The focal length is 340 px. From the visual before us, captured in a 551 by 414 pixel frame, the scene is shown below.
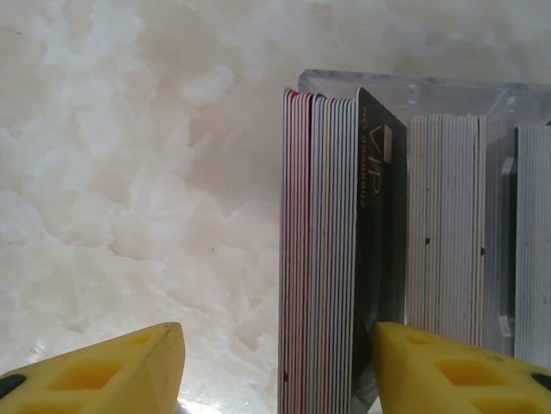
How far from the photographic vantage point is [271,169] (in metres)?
0.161

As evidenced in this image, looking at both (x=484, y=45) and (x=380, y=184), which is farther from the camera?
(x=484, y=45)

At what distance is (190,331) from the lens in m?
0.164

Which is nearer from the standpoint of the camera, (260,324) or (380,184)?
(380,184)

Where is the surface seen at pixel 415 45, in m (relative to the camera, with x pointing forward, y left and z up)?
(0.156, -0.065, 0.077)

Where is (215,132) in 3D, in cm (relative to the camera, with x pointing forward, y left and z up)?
(16.2, 2.9, 3.7)

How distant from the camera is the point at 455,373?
0.071 m

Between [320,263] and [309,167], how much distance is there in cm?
2.4

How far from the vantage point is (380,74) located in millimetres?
156

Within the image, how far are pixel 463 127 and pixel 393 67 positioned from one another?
0.073m

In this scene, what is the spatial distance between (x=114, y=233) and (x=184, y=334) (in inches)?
2.35

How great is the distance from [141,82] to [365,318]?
0.147 meters

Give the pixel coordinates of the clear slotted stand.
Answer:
[508, 95]

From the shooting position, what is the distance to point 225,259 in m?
0.162

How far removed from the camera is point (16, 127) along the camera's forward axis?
0.167m

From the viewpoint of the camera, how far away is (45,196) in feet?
0.547

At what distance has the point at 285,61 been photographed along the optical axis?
159 millimetres

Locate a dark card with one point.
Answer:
(380,216)
